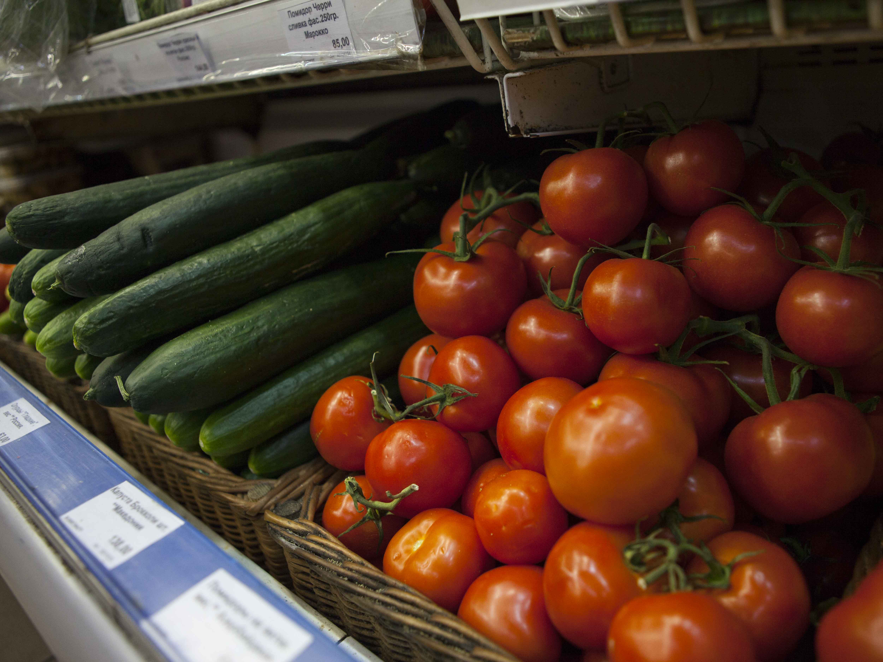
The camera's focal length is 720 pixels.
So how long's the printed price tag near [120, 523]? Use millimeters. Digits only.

61

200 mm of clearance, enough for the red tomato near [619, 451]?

yes

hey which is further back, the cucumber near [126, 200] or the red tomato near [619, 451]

cucumber

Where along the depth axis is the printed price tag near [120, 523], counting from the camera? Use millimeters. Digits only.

370

